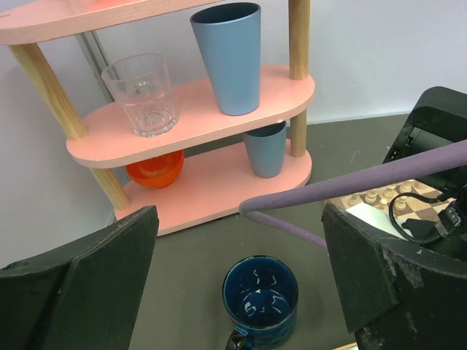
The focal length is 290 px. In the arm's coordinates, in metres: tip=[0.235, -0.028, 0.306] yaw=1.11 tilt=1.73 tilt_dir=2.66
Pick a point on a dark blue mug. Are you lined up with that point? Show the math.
Dark blue mug: pixel (260, 300)
Going straight down, the gripper lands: below the picture
Gap right in the picture: about -0.010 m
Gap up in the picture: about 0.085 m
Picture right, in the arm's axes = (cos(yaw), sin(yaw)) = (cos(1.11), sin(1.11)) = (0.445, 0.896)
Picture up, in the arm's axes = (-sin(yaw), cos(yaw)) = (-0.896, 0.445)
Move = gap right * picture right + gap up * picture up = -0.010 * (0.445, 0.896) + 0.085 * (-0.896, 0.445) = (-0.081, 0.029) m
Target = tip + move = (0.235, -0.028) + (-0.081, 0.029) = (0.154, 0.001) m
Distance to move = sqrt((-0.081)^2 + 0.029^2) = 0.086 m
Lined up (within 0.02 m)? 0.086 >= 0.02, so no
